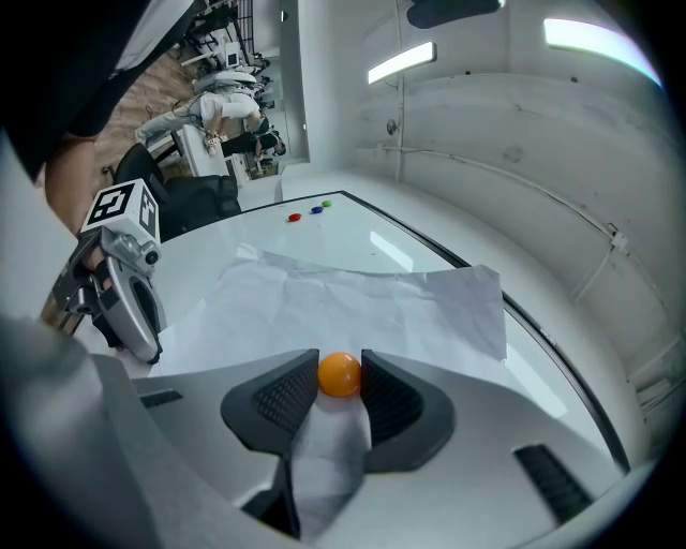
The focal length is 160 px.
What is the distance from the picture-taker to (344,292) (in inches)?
6.49

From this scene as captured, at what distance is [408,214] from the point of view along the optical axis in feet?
4.255

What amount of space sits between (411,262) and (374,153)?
318.3 cm

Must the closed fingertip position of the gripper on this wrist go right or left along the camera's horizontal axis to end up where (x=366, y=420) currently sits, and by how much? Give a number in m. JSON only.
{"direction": "right", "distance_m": 0.021}

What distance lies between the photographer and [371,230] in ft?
0.903

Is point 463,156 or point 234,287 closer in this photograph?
point 234,287

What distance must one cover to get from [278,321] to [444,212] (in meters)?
1.679

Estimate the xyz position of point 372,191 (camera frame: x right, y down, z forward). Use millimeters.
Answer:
(353, -976, 1807)

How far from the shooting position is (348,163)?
3.307 m

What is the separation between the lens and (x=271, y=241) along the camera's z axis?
269mm

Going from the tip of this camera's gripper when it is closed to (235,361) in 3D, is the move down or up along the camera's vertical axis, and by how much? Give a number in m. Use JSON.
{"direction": "down", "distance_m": 0.026}

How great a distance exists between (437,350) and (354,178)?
2.791 meters

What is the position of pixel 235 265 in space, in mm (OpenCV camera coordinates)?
(-159, -11, 214)

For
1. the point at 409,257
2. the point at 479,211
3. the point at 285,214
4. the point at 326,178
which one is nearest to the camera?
the point at 409,257

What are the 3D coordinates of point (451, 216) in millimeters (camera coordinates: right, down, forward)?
(1002, -522, 1285)

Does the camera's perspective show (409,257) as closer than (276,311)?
No

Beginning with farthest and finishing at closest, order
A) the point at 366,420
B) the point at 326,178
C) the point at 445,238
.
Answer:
the point at 326,178 → the point at 445,238 → the point at 366,420

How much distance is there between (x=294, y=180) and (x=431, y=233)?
2.564 m

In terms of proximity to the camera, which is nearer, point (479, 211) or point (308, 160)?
point (479, 211)

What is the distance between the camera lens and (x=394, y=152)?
2025mm

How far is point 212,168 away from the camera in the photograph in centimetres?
125.8

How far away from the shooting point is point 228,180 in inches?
42.10

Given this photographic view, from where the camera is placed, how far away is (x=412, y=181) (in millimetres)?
1953

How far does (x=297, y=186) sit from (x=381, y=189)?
1.245 meters

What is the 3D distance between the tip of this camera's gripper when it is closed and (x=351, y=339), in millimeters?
32

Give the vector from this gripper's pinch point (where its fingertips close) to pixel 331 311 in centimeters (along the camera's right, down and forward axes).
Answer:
(-0.4, -1.6, 4.4)

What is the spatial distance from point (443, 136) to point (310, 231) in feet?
7.499
